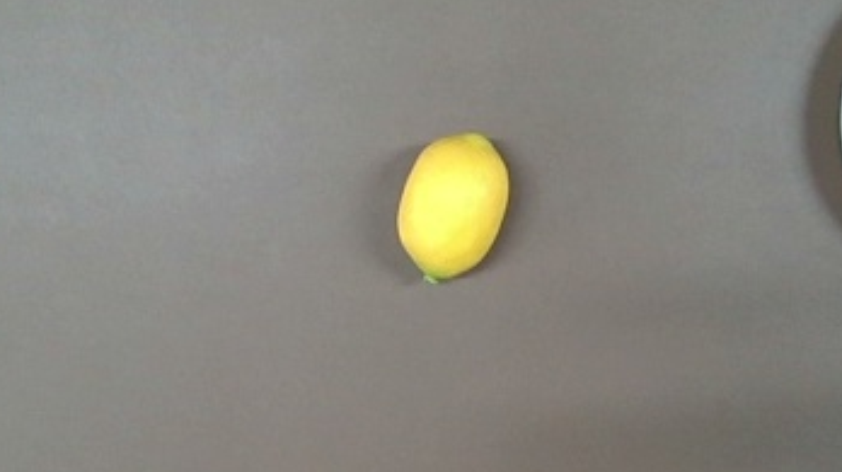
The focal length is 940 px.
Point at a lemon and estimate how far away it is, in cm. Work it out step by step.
Position in the image: (456, 185)
Endpoints: (431, 281), (473, 135)
Size in pixels = sqrt((473 - 431)^2 + (281 - 135)^2) = 152 px
Real size ≈ 9.0 cm
Depth = focal length * real size / size in pixels = 940 * 9.0 / 152 = 55.7 cm
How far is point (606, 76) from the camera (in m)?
0.586
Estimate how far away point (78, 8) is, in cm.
58.8
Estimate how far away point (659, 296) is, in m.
0.607
